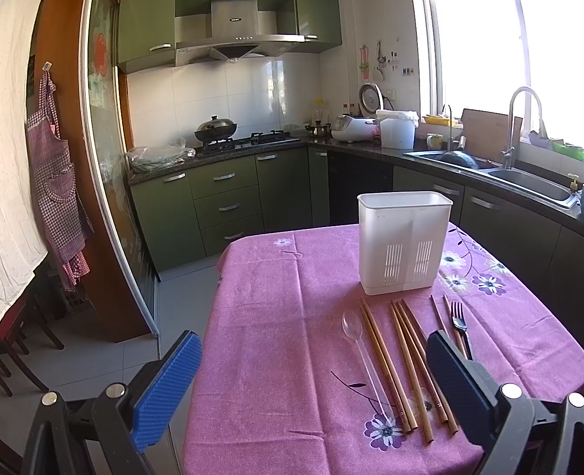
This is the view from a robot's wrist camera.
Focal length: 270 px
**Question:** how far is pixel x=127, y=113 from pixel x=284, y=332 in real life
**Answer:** About 86.2 in, straight-line.

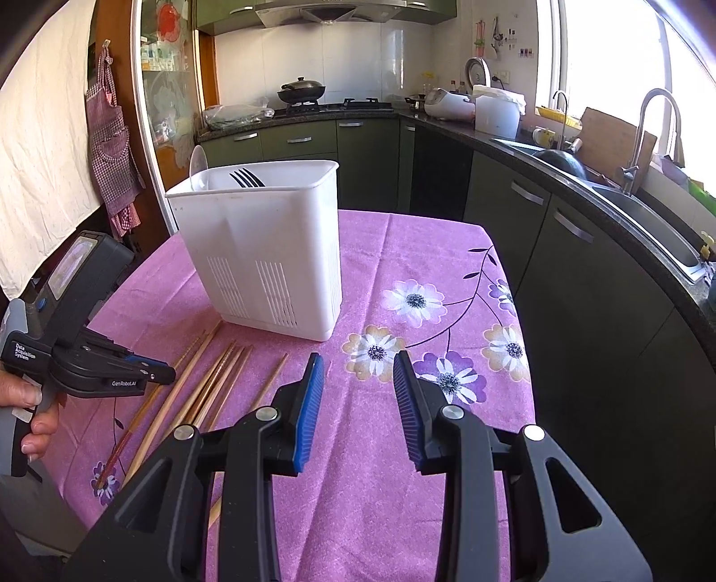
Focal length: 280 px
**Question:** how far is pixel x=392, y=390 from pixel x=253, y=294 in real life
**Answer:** About 5.8 in, straight-line.

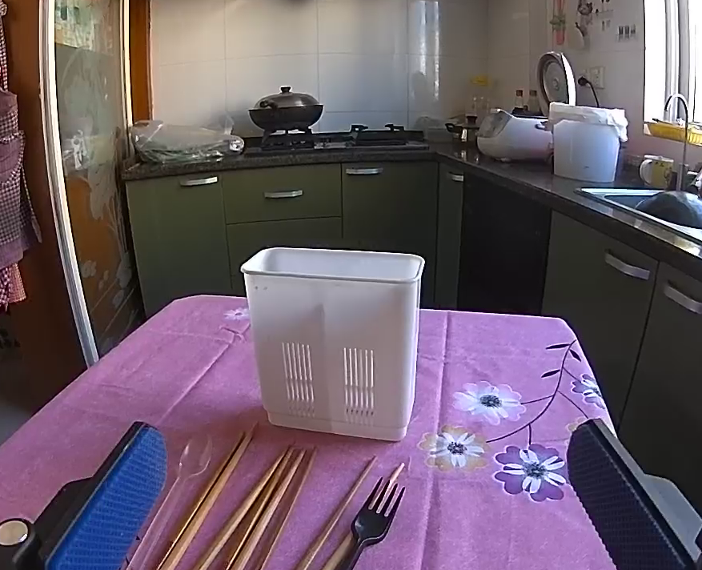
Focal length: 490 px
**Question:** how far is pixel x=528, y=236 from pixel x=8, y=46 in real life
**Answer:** About 64.0 in, straight-line.

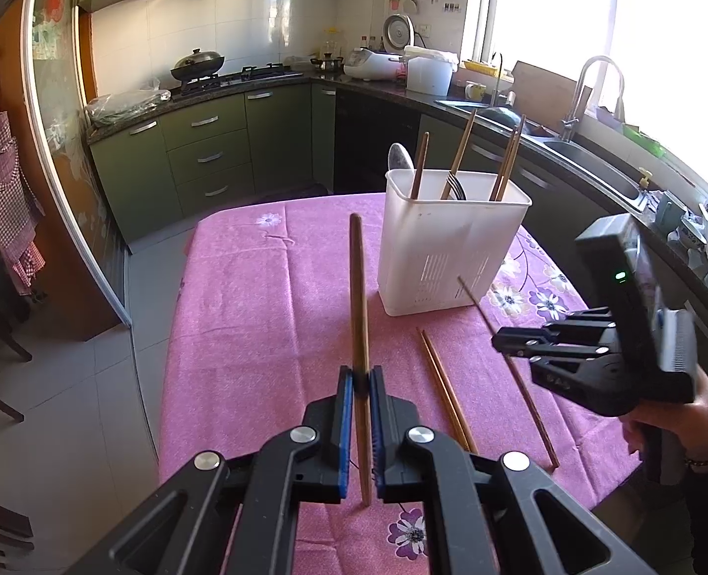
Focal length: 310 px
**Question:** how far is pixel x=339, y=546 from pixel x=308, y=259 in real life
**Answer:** About 13.8 in, straight-line.

